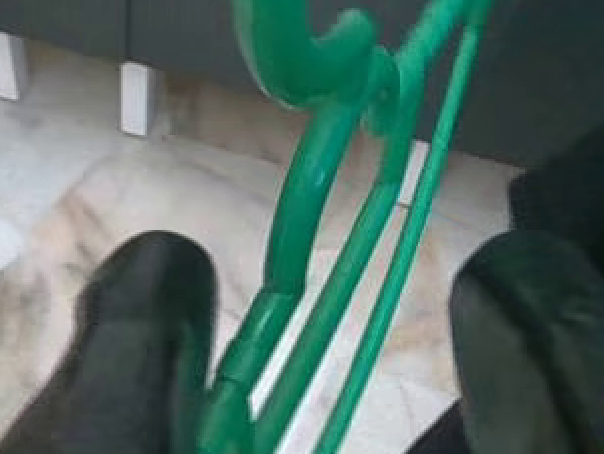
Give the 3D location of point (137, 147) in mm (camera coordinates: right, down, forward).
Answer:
(-222, -107, 1087)

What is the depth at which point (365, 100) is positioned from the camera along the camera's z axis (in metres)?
0.115

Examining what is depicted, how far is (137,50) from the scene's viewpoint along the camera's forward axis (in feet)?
2.836

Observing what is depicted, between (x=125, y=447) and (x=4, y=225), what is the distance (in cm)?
97.6

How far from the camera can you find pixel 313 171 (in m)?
0.112

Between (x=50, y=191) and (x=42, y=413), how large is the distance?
999 millimetres

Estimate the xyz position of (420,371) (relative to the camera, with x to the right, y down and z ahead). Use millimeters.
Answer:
(141, 171, 947)

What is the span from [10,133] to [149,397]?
1.070 metres

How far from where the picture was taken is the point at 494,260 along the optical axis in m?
0.095

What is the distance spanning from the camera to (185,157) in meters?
1.086

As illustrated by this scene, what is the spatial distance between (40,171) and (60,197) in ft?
0.163

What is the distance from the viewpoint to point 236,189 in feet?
3.499

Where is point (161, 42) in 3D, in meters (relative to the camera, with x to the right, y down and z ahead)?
(-0.148, -0.195, 0.853)

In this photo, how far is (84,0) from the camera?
83.3 cm

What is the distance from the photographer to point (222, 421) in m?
0.111

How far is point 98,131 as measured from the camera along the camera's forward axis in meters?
1.092
